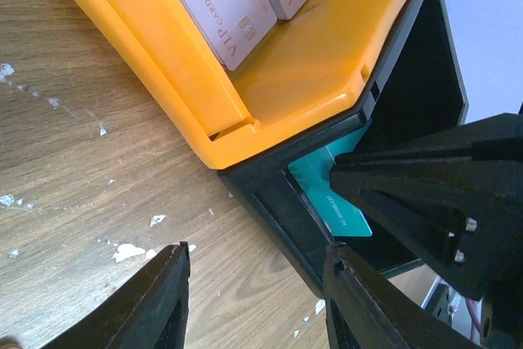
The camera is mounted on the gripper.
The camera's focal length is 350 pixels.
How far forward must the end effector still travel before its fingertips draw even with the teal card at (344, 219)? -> The teal card at (344, 219): 8.6 centimeters.
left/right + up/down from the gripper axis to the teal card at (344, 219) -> Shift 5.1 centimeters to the right and 5.2 centimeters down.
